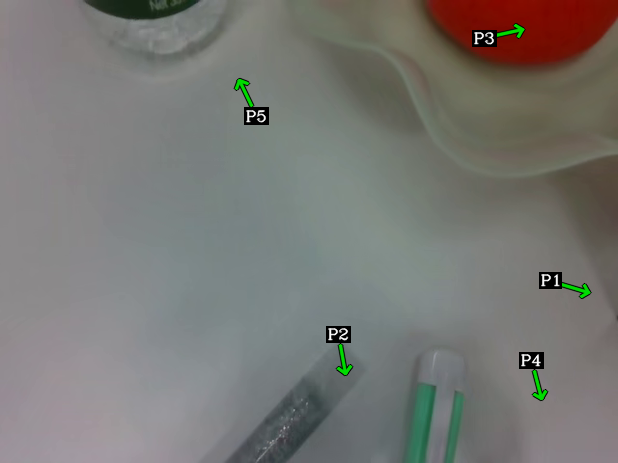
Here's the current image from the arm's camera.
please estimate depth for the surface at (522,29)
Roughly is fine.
21 centimetres.
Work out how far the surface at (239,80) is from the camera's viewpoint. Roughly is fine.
23 centimetres.
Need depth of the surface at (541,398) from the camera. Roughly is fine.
20 centimetres.
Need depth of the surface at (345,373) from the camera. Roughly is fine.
20 centimetres.
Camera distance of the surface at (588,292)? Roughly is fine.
22 centimetres.
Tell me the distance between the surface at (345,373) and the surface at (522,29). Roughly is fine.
13 centimetres.
